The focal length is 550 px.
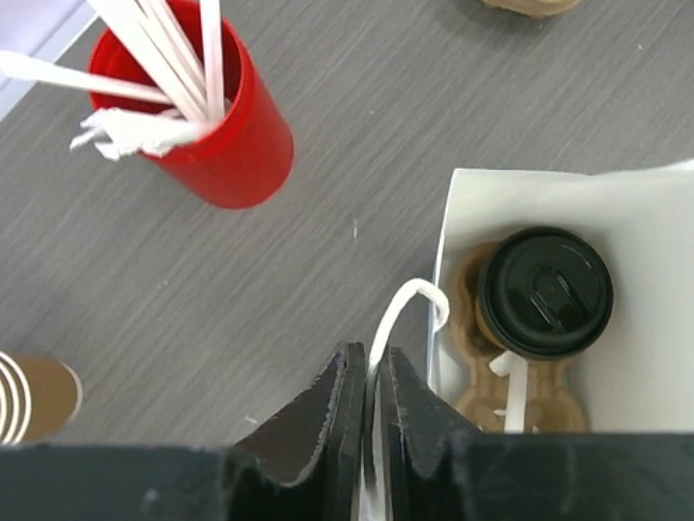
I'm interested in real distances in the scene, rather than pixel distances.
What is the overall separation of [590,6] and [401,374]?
51.3 centimetres

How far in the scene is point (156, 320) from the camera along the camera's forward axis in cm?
50.2

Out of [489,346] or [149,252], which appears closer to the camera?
[489,346]

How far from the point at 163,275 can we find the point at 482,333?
0.940 ft

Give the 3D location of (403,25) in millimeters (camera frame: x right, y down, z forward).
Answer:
(53, -217, 519)

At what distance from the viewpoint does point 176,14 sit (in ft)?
1.268

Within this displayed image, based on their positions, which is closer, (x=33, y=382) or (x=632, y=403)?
(x=632, y=403)

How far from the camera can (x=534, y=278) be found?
1.132 ft

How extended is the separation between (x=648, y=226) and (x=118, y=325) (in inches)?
17.07

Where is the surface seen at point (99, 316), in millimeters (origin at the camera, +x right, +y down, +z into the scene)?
(-223, 51, 508)

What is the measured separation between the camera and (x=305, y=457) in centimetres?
7.3

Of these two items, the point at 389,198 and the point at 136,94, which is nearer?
the point at 136,94

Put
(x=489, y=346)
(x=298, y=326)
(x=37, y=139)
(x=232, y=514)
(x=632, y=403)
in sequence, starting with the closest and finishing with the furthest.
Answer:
(x=232, y=514), (x=632, y=403), (x=489, y=346), (x=298, y=326), (x=37, y=139)

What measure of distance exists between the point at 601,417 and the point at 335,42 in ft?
1.303

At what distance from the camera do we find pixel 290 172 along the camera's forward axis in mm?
509

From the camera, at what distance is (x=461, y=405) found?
1.397 feet

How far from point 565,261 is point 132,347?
1.226 ft

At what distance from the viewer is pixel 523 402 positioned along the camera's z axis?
413 mm

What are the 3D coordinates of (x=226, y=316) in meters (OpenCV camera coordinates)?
(-0.106, 0.050, 0.496)

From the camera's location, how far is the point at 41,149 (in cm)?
53.9

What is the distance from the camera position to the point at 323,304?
48.8cm

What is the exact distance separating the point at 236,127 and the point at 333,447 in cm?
32.3

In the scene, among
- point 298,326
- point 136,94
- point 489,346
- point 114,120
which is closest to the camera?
point 114,120
